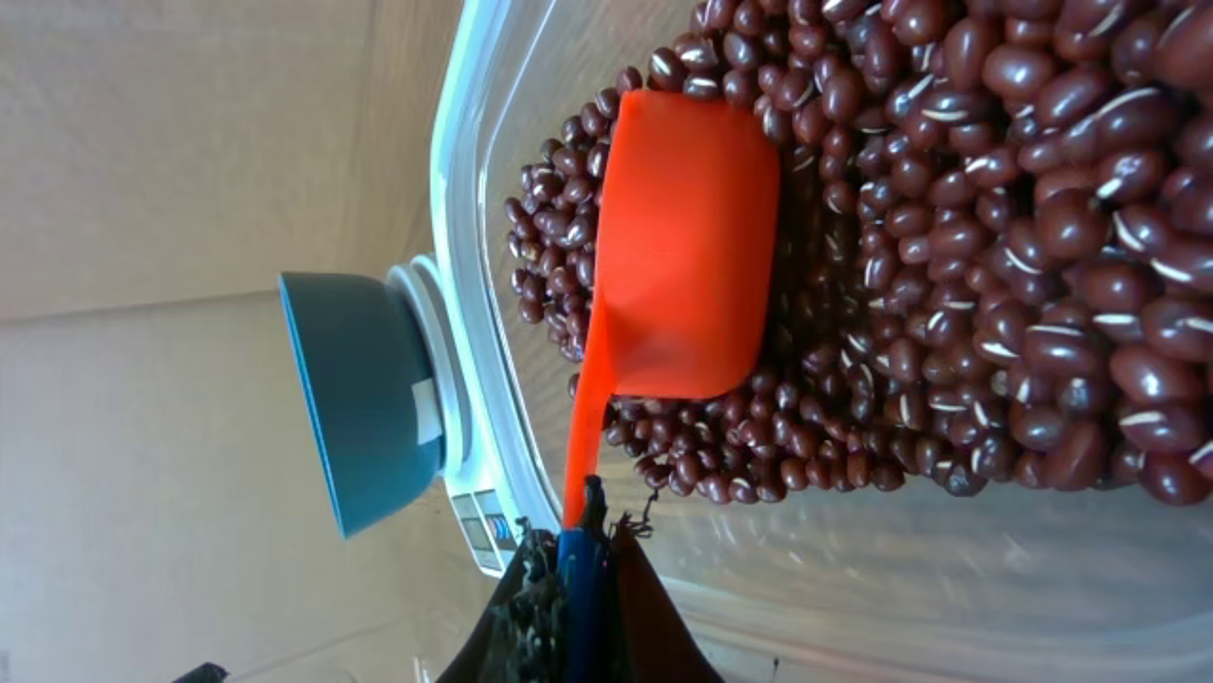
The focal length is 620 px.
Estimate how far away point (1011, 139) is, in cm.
7.7
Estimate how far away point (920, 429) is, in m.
0.10
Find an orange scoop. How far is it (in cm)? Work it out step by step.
Location: (692, 167)
Endpoints: (594, 307), (762, 329)
Span in pixels = √((762 − 594)² + (329 − 307)²) = 169 px
True span ≈ 3.2 cm
Depth = focal length × true span ÷ span in pixels = 620 × 3.2 ÷ 169 = 11.7 cm
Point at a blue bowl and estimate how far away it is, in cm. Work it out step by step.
Location: (351, 323)
Endpoints: (341, 275), (399, 509)
Span in pixels = √((399 − 341)² + (509 − 275)²) = 241 px
True span ≈ 13.9 cm
Depth = focal length × true span ÷ span in pixels = 620 × 13.9 ÷ 241 = 35.8 cm
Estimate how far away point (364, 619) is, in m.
1.08
